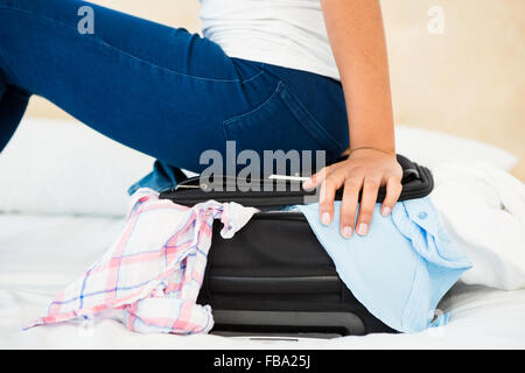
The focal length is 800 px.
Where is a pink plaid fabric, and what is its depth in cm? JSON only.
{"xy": [151, 268], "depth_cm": 111.3}
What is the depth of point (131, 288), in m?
1.095
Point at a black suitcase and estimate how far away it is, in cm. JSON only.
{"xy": [281, 267], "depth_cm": 113.9}
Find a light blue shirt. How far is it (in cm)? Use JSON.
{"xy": [396, 262], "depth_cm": 111.7}
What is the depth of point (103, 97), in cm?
124.7
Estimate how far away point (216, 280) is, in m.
1.140
